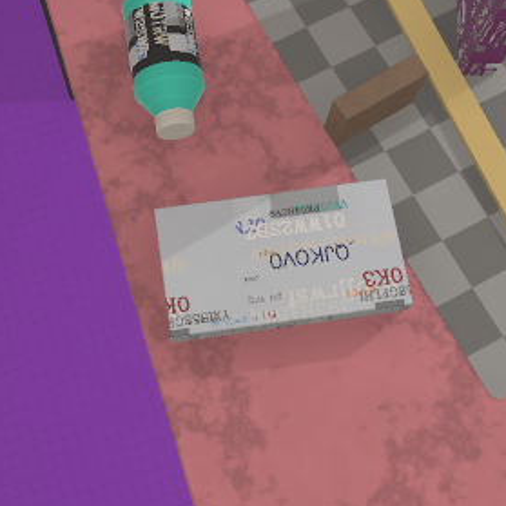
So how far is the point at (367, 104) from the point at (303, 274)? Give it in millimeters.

137

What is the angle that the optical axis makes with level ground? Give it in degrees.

74

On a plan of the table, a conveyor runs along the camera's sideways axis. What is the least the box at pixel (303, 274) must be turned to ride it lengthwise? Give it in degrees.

9

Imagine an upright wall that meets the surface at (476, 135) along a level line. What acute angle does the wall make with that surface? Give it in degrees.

89

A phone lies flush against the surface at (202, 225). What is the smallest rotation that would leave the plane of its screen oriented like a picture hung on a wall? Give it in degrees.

90

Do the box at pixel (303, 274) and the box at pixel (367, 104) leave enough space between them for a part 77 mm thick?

no

